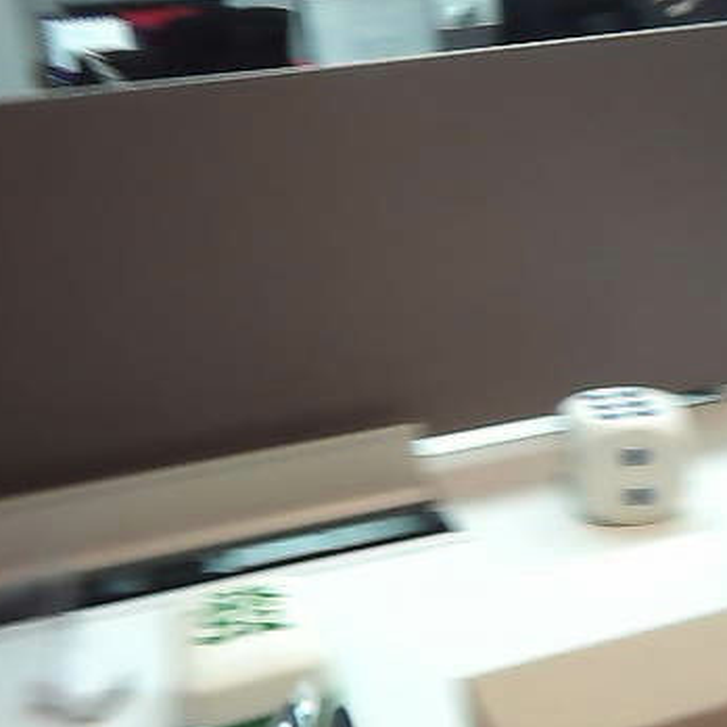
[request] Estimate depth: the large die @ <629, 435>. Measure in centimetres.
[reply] 68.2 centimetres.
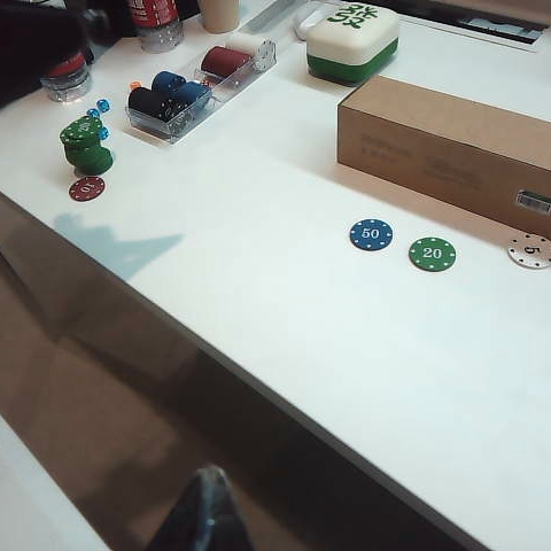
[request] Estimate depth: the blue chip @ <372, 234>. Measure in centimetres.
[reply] 47.5 centimetres.
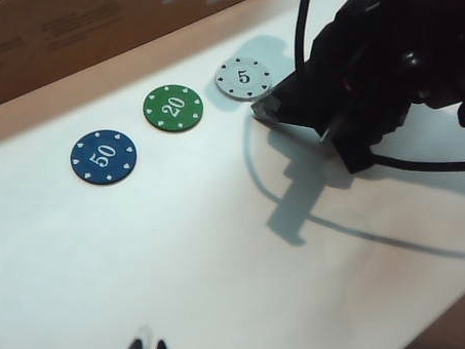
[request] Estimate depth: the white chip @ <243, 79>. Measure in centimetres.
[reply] 31.7 centimetres.
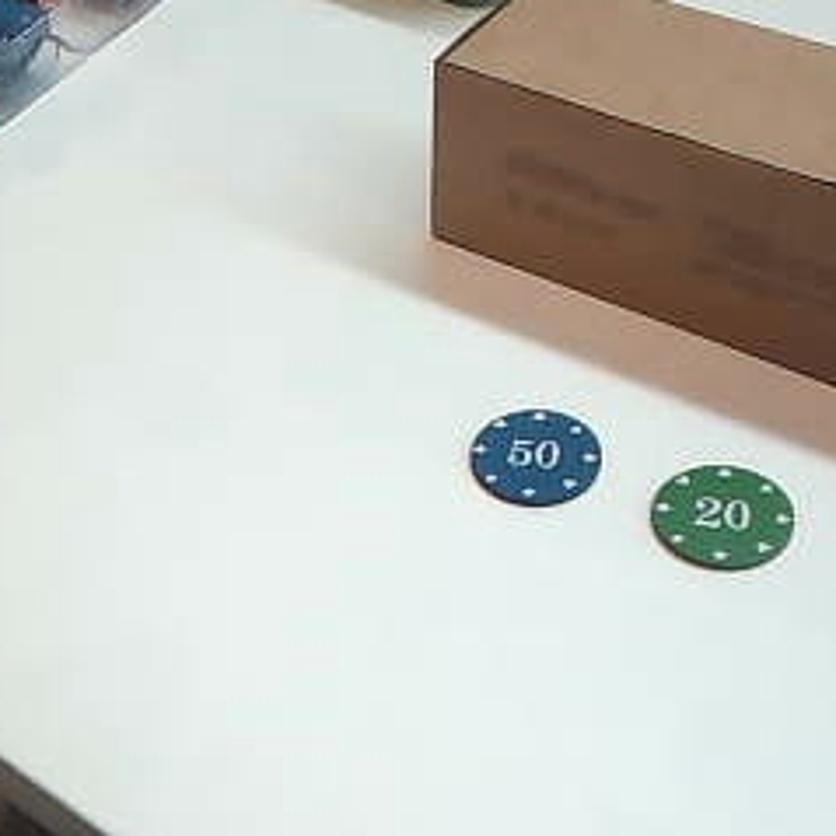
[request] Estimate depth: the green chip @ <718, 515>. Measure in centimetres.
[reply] 45.2 centimetres.
